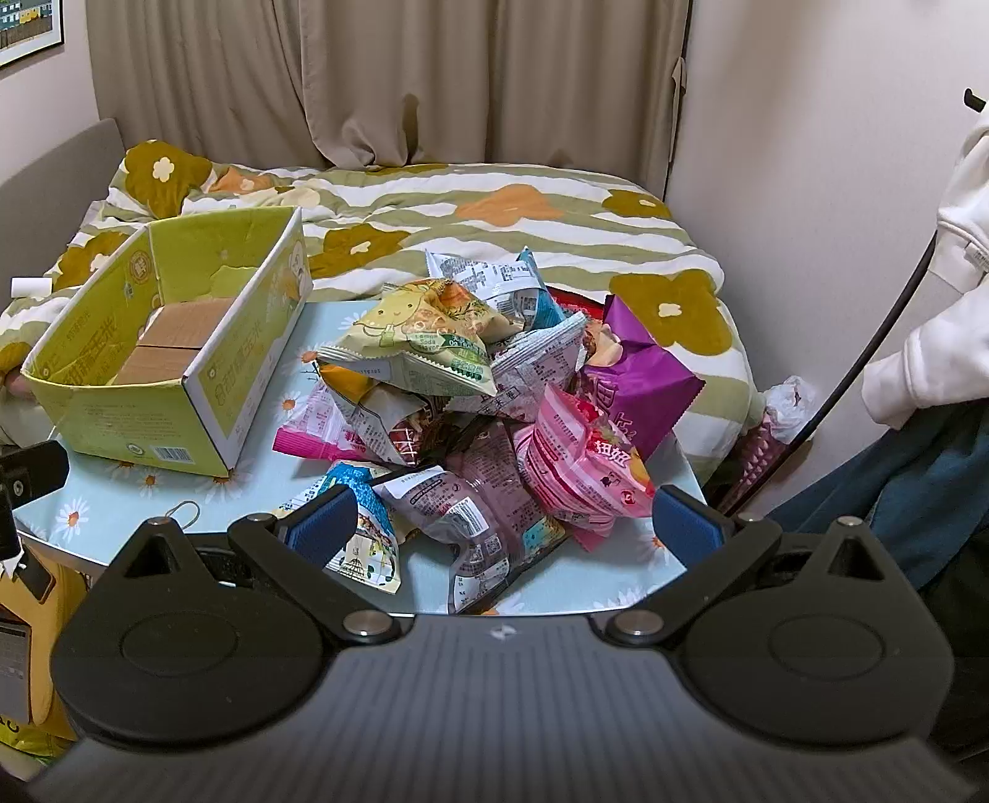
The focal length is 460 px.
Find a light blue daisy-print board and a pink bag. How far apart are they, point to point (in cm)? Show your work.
Light blue daisy-print board: pixel (616, 572), depth ≈ 30.1 cm
Pink bag: pixel (585, 472), depth ≈ 27.1 cm
Gap across the image ≈ 8.7 cm
Depth gap = 30.1 − 27.1 = 3.0 cm
Straight-line distance = √(gap across the image² + depth gap²) = √(8.7² + 3.0²) = 9.2 cm
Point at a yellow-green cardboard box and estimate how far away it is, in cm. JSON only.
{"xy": [190, 425], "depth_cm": 29.9}
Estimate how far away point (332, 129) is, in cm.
121.2
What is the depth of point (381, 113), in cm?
121.8
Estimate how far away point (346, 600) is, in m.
0.062
